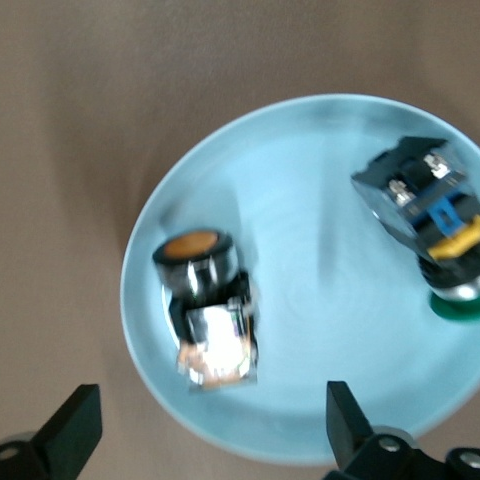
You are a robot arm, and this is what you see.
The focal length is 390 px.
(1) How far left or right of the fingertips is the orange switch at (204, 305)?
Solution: left 5 millimetres
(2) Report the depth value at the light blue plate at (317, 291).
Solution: 193 millimetres
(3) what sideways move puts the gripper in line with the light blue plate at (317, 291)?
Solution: right 49 millimetres
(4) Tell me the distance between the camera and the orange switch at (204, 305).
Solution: 163 millimetres
